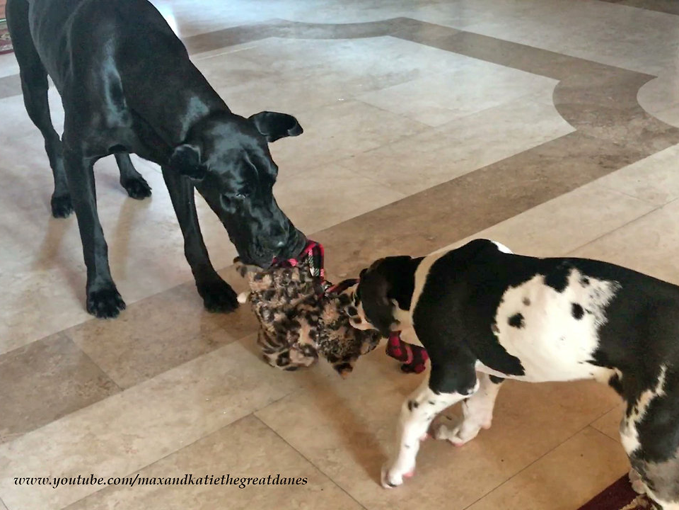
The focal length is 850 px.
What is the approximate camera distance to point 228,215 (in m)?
2.30

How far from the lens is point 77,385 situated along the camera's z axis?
252cm

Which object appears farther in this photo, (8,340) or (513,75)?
(513,75)

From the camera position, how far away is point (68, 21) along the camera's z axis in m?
2.74

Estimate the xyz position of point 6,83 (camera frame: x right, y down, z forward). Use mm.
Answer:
(-2168, -1113, 5572)

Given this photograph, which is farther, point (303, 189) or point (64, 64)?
point (303, 189)

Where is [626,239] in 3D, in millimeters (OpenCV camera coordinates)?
(1059, -59, 3092)

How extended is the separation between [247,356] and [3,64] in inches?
174

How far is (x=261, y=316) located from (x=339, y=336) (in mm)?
232

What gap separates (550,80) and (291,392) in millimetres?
3169

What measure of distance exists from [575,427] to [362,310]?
64 centimetres

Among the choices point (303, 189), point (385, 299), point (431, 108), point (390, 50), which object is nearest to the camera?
point (385, 299)

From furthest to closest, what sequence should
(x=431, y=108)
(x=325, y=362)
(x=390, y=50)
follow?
(x=390, y=50) > (x=431, y=108) > (x=325, y=362)

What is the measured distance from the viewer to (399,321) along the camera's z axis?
205 cm

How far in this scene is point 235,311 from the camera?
9.26 ft

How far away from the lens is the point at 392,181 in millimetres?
3729

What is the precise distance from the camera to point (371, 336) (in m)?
2.32

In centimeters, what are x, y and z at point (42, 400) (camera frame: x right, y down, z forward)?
(-86, 42, 246)

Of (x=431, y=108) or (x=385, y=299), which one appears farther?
(x=431, y=108)

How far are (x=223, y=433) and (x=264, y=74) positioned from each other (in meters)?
3.51

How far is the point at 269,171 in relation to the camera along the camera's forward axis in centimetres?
229

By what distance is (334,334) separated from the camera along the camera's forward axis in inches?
91.4

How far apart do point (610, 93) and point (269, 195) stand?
2.94m
